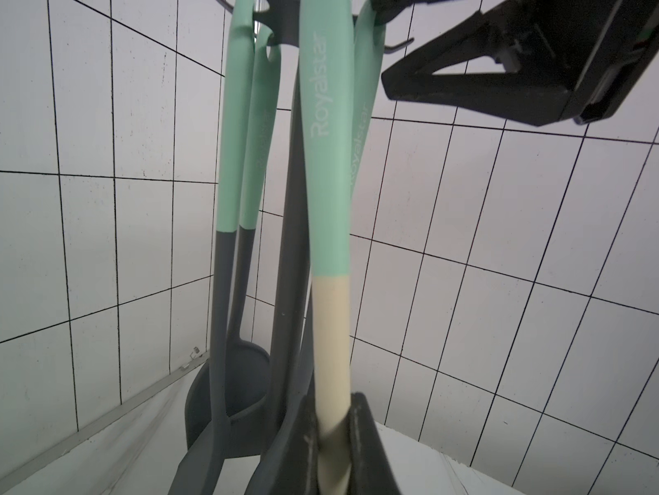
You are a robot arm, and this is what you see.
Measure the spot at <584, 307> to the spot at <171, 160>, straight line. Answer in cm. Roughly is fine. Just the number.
59
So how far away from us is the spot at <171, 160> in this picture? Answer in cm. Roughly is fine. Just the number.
42
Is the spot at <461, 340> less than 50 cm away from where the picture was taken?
yes
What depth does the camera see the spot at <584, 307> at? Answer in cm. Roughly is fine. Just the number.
33
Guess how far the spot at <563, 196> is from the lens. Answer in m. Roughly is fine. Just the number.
0.33
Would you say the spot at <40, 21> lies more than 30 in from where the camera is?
no
